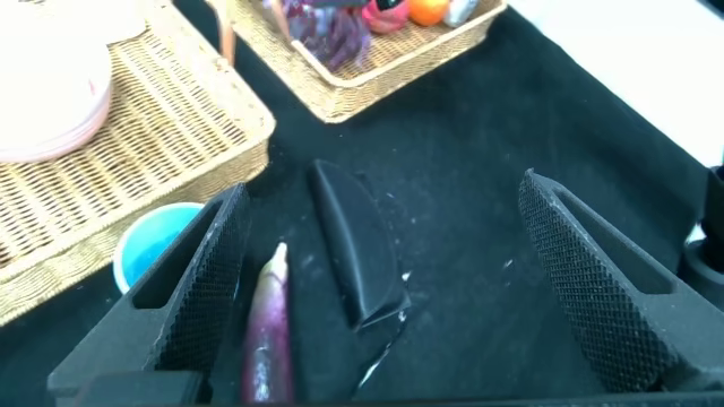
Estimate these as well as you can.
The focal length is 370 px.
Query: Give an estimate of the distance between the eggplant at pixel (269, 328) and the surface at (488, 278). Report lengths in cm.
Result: Close to 25.5 cm.
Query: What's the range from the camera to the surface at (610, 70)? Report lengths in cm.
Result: The depth is 69.0 cm.
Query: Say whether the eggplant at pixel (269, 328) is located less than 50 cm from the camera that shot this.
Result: yes
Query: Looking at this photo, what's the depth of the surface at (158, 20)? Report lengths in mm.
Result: It's about 410 mm away.
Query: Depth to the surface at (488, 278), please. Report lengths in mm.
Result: 420 mm from the camera.
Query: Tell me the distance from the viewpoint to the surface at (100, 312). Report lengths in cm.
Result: It's roughly 30.1 cm from the lens.
